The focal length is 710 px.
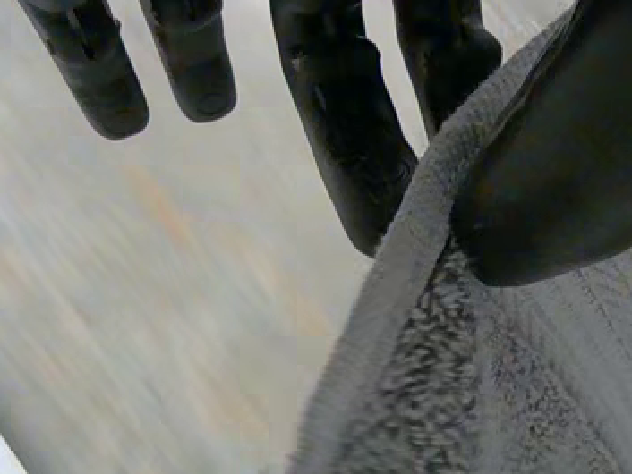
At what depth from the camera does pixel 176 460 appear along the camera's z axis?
0.59 metres

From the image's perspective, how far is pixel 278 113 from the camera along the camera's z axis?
0.63 m

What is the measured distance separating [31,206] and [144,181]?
0.10 m

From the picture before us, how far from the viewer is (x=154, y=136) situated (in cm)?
64.5

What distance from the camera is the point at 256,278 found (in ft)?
2.00

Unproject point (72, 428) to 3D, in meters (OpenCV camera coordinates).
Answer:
(-0.204, 0.163, 0.610)

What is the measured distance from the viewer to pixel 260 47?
0.65 metres

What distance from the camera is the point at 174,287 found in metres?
0.62

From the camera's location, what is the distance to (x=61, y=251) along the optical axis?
2.099 feet

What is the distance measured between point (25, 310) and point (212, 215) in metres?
0.18

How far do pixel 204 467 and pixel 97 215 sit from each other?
236mm

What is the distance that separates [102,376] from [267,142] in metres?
0.24

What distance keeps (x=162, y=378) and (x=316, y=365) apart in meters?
0.13

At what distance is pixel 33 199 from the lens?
0.65 meters

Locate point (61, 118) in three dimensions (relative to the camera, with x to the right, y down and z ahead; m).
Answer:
(-0.218, -0.101, 0.661)

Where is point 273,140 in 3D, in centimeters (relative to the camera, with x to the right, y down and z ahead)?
(-3.5, -8.2, 62.8)

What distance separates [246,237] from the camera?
61.7 centimetres

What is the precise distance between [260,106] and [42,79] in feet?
0.64
